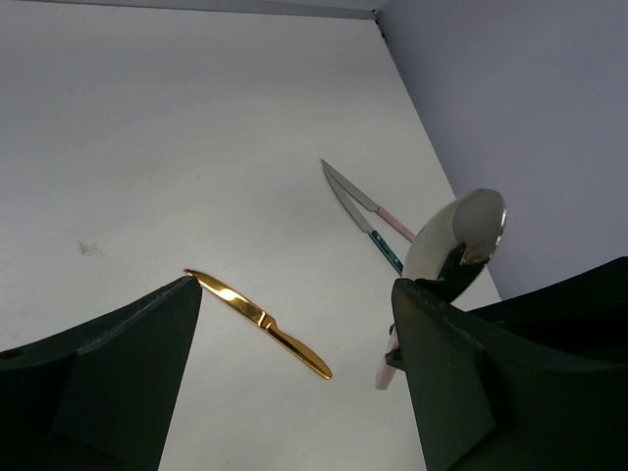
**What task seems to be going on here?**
Picking up or sorting cutlery

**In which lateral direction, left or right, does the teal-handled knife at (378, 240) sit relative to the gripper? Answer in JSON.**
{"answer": "right"}

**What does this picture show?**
Dark gripper jaws reach over a white surface holding a gold knife, a pink-handled knife and a green-handled knife, with a shiny, pale rounded object by the right jaw.

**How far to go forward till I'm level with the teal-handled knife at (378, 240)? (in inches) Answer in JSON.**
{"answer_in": 11.1}

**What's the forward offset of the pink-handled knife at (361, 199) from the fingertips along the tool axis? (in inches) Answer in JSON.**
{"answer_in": 13.2}

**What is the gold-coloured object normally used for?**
Cutting or spreading food

